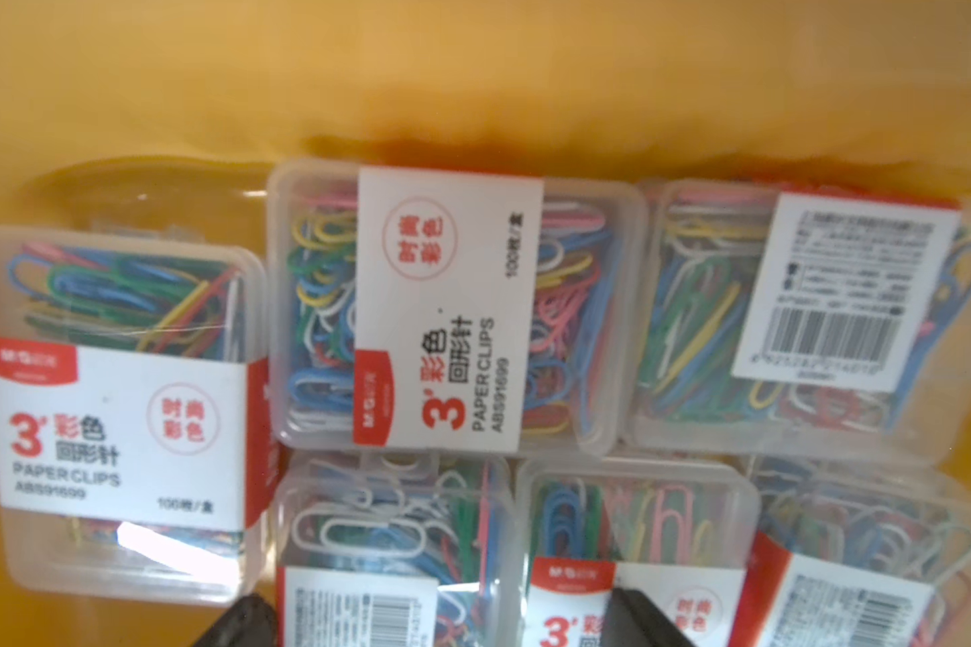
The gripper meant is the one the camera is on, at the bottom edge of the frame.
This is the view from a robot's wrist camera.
Input: How far above or below the gripper's pointing line does the barcode-labelled case at [355, 643] sit in the in-hand camera? Measure in centimeters. Tell me briefly.
Output: Go 0.4 cm down.
Input: In which direction and by how much should the end effector translate sideways to align with the barcode-labelled case at [355, 643]? Measure in centimeters. Tell me briefly.
Output: Something like 1.8 cm to the left.
